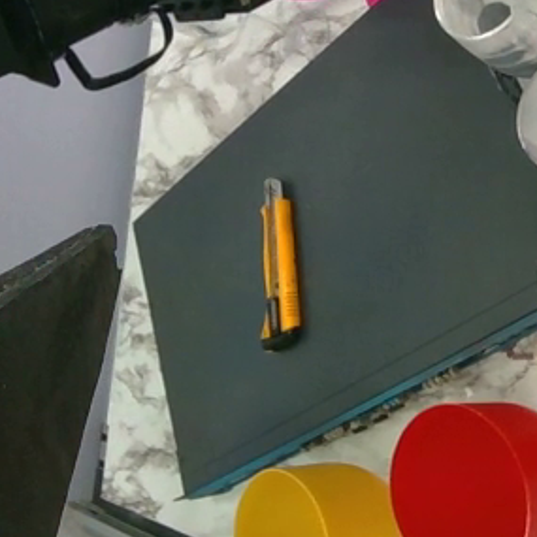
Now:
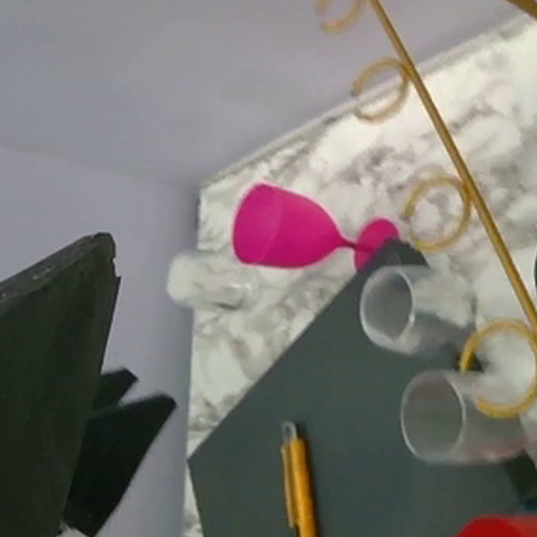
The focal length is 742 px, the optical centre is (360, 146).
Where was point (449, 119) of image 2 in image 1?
out of view
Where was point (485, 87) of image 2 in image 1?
out of view
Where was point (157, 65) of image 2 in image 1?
out of view
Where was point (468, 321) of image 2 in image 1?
out of view
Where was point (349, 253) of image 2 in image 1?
out of view
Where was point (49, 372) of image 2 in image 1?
on the gripper
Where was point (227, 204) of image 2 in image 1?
out of view
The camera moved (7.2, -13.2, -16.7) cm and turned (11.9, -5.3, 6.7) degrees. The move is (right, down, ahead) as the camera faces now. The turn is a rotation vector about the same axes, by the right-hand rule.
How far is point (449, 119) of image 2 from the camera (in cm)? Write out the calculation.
Match in image 1: out of view, so can't triangulate
Depth by eye ~ 80.7 cm
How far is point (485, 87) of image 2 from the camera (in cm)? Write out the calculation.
Match in image 1: out of view, so can't triangulate
Depth by eye ~ 78.0 cm
